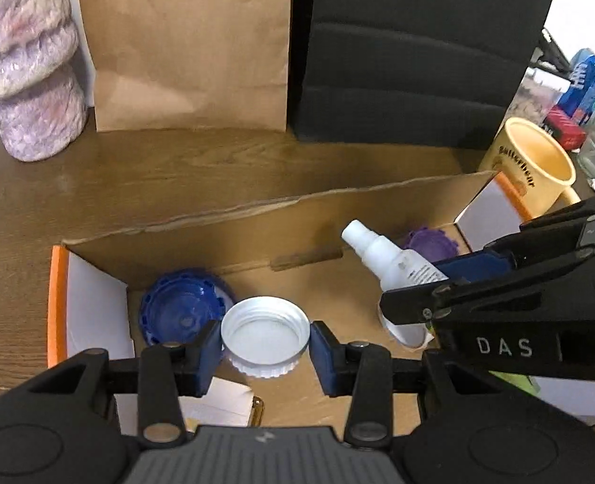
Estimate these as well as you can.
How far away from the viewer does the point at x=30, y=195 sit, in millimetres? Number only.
268
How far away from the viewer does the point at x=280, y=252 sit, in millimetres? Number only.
252
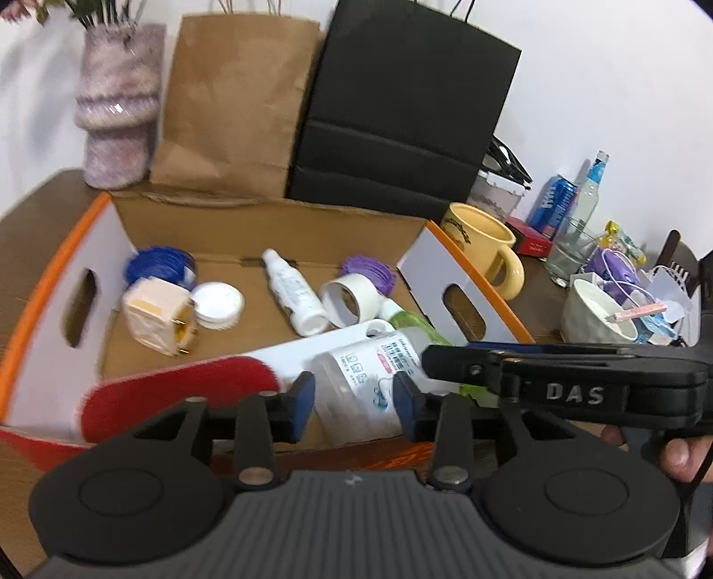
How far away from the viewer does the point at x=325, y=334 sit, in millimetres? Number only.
232
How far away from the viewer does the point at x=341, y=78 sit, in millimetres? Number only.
336
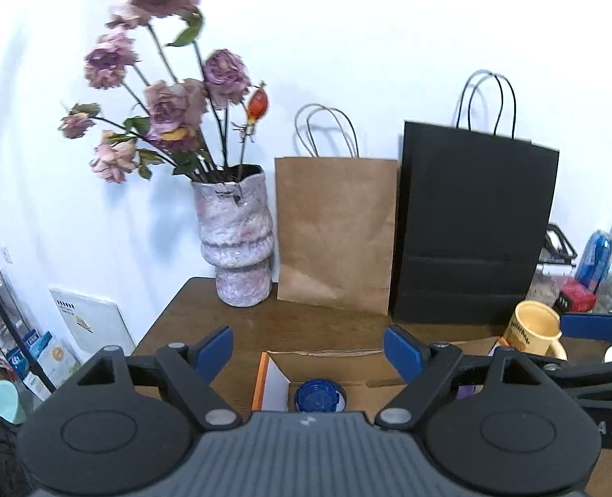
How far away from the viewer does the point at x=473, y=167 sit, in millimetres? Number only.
366
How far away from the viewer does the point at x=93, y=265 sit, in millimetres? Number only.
730
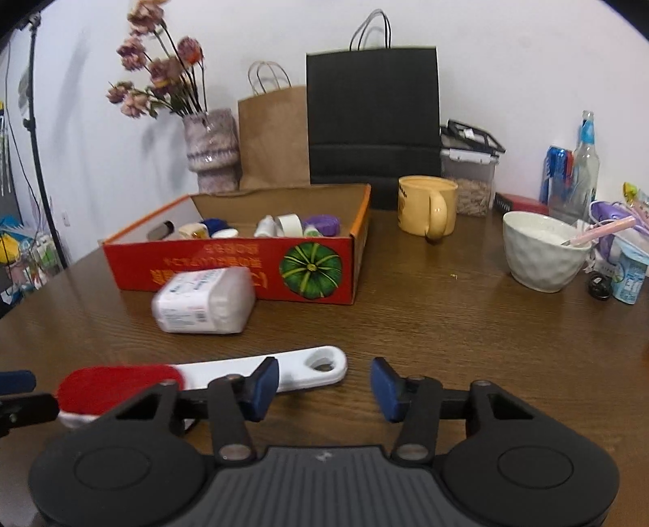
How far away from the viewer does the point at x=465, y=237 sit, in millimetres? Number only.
422
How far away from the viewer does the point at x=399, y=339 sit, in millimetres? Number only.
242
